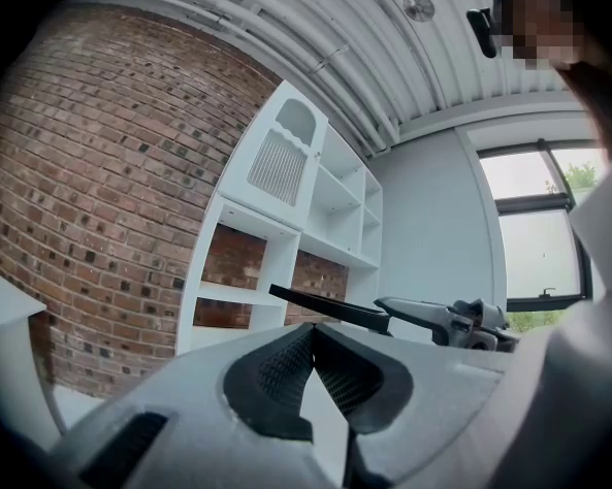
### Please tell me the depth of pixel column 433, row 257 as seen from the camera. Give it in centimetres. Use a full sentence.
Relative to the camera, pixel column 433, row 257 sits at a depth of 99.4 cm.

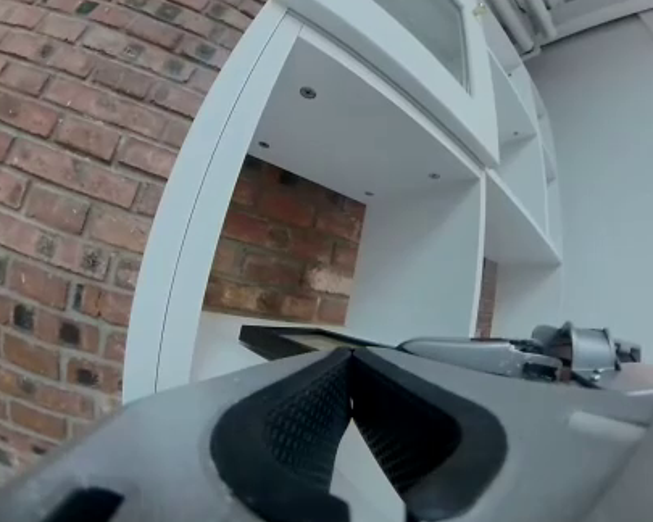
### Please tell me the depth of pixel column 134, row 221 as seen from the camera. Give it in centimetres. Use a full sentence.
Relative to the camera, pixel column 134, row 221 sits at a depth of 32.2 cm.

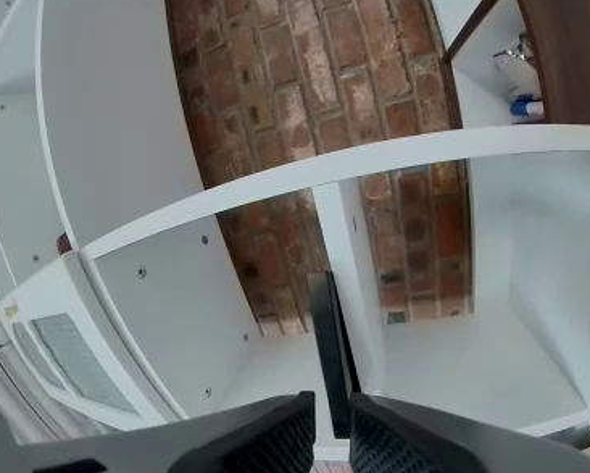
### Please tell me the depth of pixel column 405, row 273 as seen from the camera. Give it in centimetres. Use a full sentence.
Relative to the camera, pixel column 405, row 273 sits at a depth of 43.0 cm.

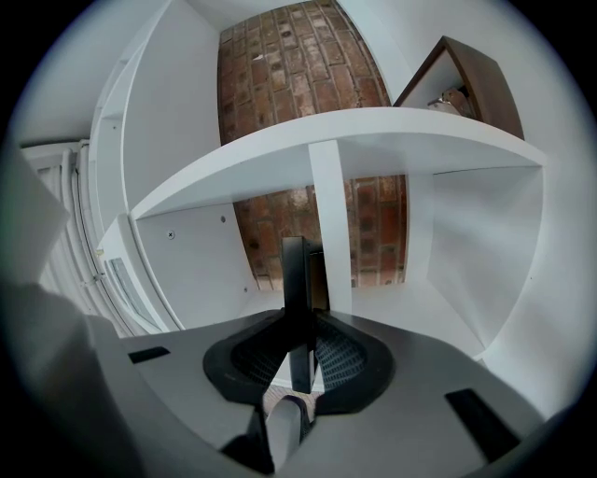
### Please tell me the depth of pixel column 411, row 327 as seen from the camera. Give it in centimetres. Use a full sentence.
Relative to the camera, pixel column 411, row 327 sits at a depth of 18.2 cm.

